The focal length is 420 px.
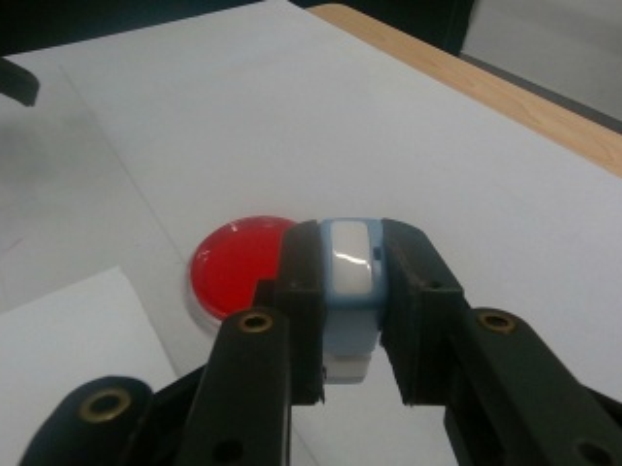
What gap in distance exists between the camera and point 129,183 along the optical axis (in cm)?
30.0

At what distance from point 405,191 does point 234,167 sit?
0.126 metres

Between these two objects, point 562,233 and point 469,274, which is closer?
point 469,274

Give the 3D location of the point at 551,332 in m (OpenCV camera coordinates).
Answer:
(0.127, 0.053, 0.222)

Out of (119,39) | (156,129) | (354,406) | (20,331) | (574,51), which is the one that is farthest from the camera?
(574,51)

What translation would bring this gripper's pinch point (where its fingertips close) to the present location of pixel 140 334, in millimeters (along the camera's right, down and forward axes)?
(-97, 46, 105)

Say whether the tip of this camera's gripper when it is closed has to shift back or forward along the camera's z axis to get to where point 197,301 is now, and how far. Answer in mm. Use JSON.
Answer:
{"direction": "forward", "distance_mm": 119}

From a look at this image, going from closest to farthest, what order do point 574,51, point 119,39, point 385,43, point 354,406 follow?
1. point 354,406
2. point 119,39
3. point 385,43
4. point 574,51

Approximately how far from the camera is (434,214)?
28.3 cm

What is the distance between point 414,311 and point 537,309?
0.632 ft

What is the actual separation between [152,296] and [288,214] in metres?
0.099

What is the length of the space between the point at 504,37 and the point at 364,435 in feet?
5.786

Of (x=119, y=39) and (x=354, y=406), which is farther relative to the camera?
(x=119, y=39)

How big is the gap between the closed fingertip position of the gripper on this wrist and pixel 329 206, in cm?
17.6

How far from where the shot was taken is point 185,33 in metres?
0.478

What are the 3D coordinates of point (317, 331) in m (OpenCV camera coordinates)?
(0.001, 0.017, 0.075)

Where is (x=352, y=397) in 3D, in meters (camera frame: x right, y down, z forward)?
(0.020, 0.077, 0.197)

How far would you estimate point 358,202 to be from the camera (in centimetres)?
28.9

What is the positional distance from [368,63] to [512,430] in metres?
0.435

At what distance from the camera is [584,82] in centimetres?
145.1

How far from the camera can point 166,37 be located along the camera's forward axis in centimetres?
46.9

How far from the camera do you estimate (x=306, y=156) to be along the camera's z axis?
0.325m

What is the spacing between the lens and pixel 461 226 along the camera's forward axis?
10.85 inches

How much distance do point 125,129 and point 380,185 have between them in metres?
0.214

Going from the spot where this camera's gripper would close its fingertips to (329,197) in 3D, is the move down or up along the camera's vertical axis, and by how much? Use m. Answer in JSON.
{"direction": "up", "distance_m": 0.031}

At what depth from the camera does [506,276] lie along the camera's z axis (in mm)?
247
